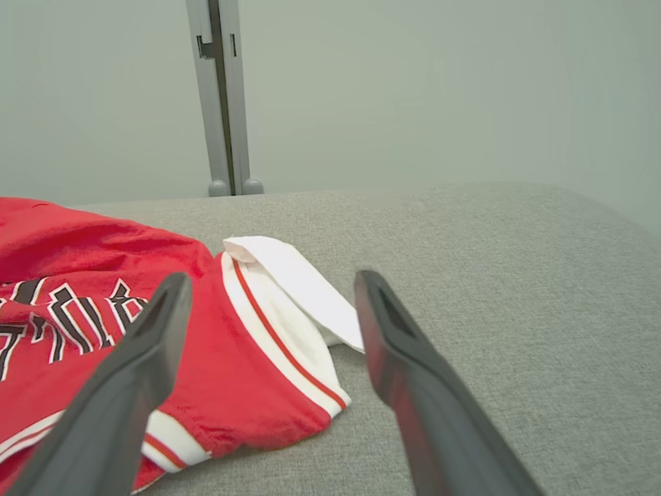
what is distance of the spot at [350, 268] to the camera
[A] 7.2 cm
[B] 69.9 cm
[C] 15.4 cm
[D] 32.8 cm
[D] 32.8 cm
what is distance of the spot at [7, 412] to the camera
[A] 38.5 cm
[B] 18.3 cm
[B] 18.3 cm
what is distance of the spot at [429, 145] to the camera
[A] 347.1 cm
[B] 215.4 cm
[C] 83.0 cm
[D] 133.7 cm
[C] 83.0 cm
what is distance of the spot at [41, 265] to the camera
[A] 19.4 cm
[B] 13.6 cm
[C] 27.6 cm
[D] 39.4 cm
[C] 27.6 cm
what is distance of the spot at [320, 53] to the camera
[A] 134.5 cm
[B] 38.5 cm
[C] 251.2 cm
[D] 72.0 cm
[D] 72.0 cm
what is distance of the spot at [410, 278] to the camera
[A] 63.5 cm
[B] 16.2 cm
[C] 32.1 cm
[C] 32.1 cm
